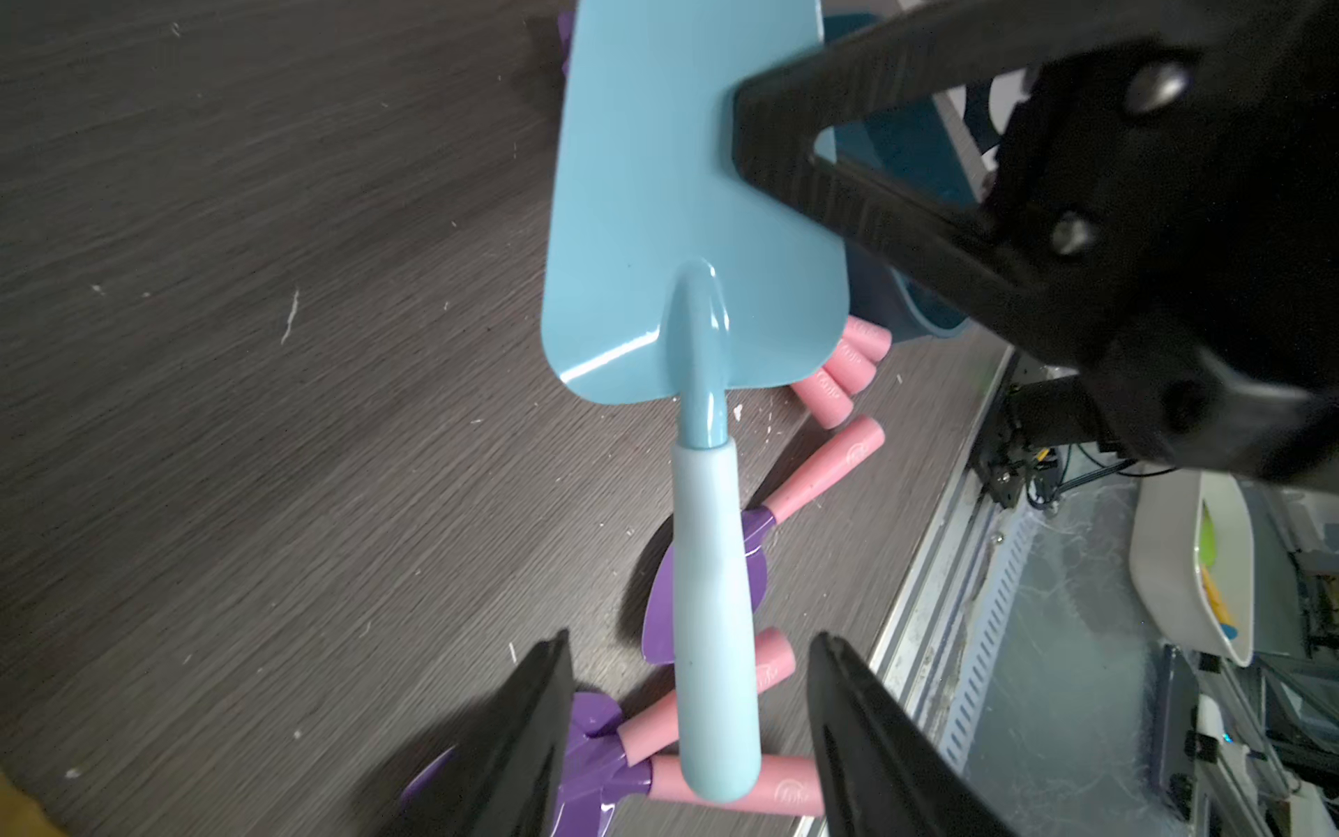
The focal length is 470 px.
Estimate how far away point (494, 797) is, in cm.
6.7
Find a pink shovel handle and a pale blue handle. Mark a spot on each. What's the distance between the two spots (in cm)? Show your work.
Pink shovel handle: at (844, 451), depth ≈ 31.7 cm
Pale blue handle: at (713, 608), depth ≈ 10.6 cm
Gap in the image plane ≈ 10.4 cm
Depth gap = 31.7 − 10.6 = 21.1 cm
Distance = √(gap in the image plane² + depth gap²) = √(10.4² + 21.1²) = 23.5 cm
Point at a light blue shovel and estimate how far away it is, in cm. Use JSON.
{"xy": [694, 286], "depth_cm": 10.4}
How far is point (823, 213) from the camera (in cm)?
9.5
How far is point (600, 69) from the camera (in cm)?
8.3
